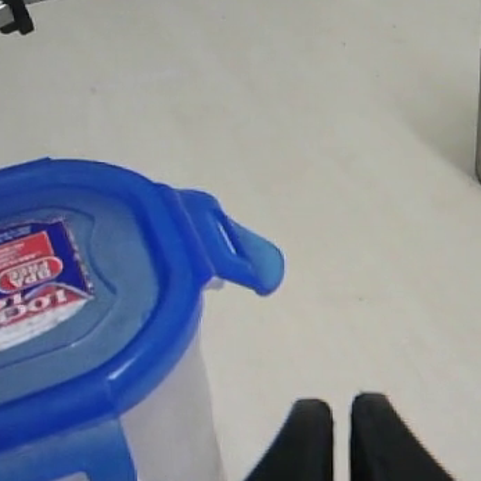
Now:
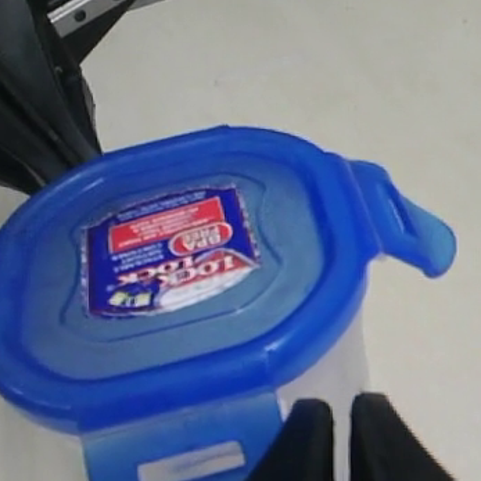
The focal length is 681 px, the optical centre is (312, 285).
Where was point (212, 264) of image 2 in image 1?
[43, 299]
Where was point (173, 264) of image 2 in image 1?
[1, 302]
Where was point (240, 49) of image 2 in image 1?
[118, 58]
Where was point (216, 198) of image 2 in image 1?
[43, 233]
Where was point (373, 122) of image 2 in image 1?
[251, 139]
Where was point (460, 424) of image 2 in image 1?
hidden
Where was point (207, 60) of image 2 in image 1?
[82, 67]
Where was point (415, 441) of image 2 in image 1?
on the gripper
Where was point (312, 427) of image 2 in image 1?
on the gripper
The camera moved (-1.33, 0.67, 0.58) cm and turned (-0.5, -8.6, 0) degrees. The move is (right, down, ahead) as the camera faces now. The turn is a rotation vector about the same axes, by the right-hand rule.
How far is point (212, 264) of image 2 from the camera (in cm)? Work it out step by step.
In image 1: (43, 299)
Lens distortion: small
With the camera's turn undone = (43, 299) rotated by (0.5, 8.6, 0) degrees = (155, 293)
Parallax in x = 155 − 212 = -57 px
Pixels from centre = 155 − 312 = -157 px
Depth = (focal length × move right − pixels from centre × move ahead) / parallax = (681 × (-1.33) − (-157) × 0.58) / (-57) = (-905.73 − (-91.06)) / (-57) = -814.67 / (-57) = 14.3 cm
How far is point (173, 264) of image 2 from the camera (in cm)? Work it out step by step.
In image 1: (1, 302)
Lens distortion: small
With the camera's turn undone = (1, 302) rotated by (0.5, 8.6, 0) degrees = (117, 295)
Parallax in x = 117 − 173 = -56 px
Pixels from centre = 117 − 312 = -195 px
Depth = (focal length × move right − pixels from centre × move ahead) / parallax = (681 × (-1.33) − (-195) × 0.58) / (-56) = (-905.73 − (-113.1)) / (-56) = -792.63 / (-56) = 14.2 cm
